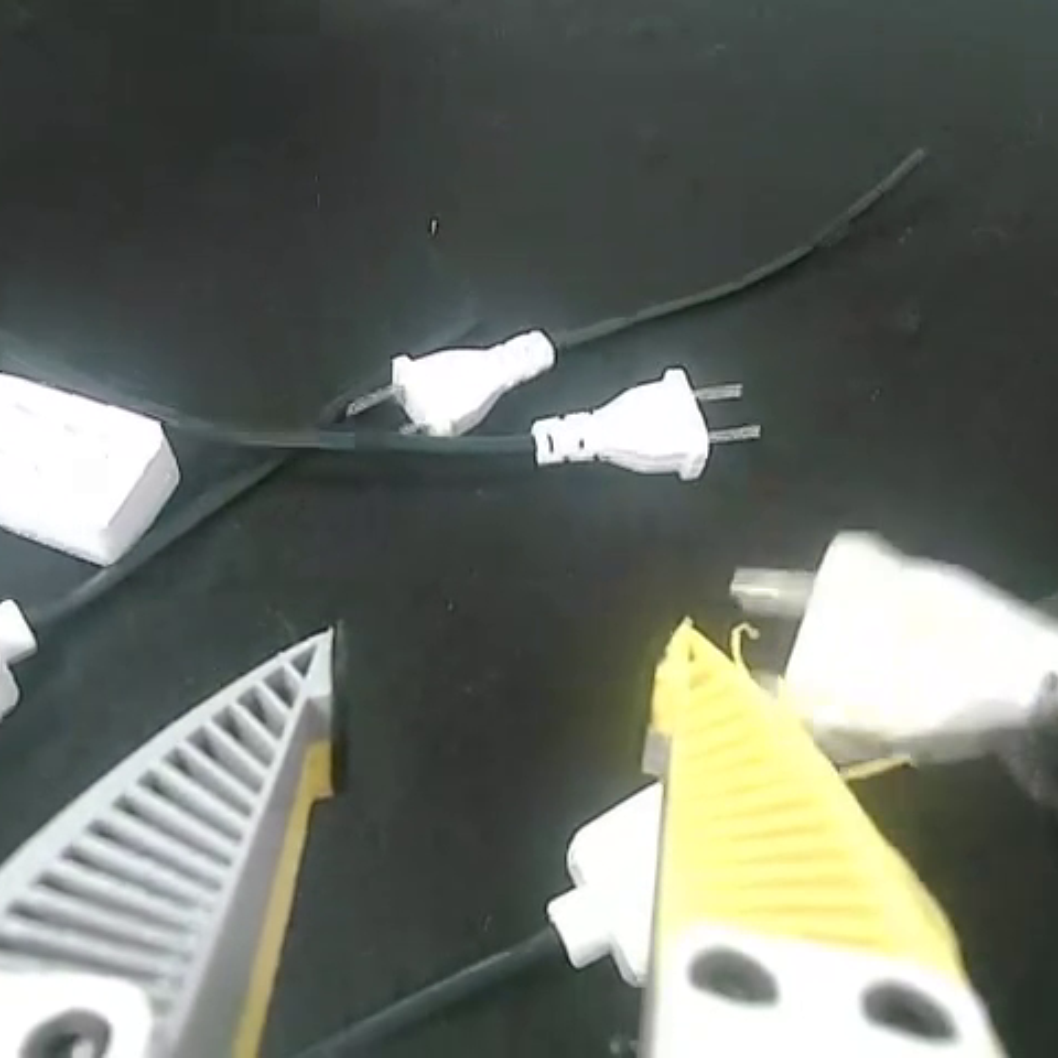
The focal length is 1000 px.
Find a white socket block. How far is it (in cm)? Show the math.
Location: (71, 472)
Endpoints: (22, 534), (73, 395)
Span in pixels = √((73 − 22)² + (534 − 395)²) = 148 px
Physical span ≈ 3.2 cm
Depth = focal length × physical span / span in pixels = 1000 × 3.2 / 148 = 21.6 cm
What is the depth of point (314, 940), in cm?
18.0
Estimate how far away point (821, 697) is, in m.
0.104
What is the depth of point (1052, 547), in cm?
22.3
